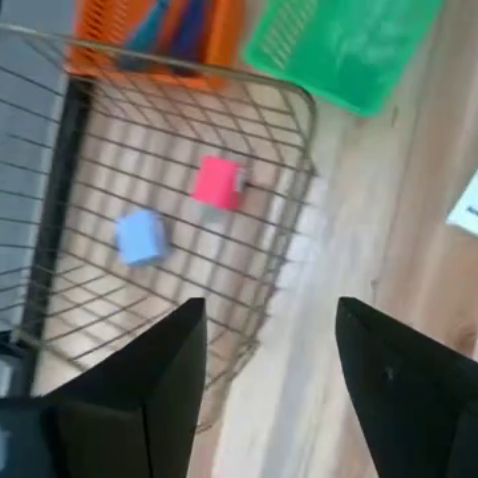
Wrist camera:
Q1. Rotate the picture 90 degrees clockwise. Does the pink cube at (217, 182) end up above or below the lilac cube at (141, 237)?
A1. Below

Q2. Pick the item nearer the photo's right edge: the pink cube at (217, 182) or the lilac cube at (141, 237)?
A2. The pink cube

